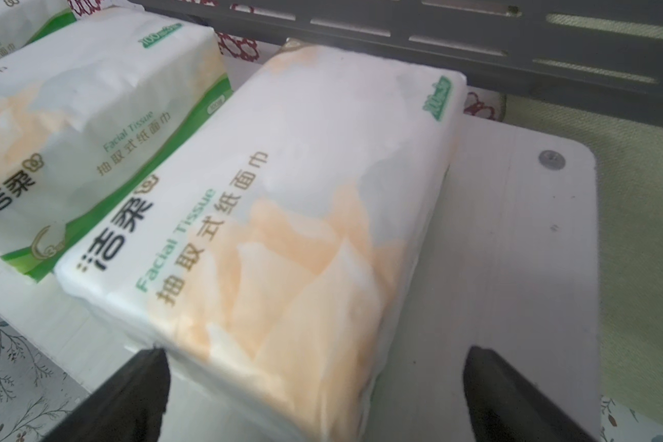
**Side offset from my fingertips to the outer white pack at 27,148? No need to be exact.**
Left by 0.11 meters

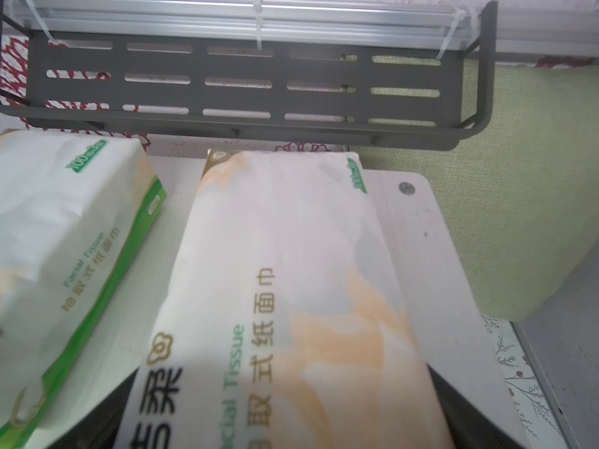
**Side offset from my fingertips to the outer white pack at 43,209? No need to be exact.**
Left by 0.11 meters

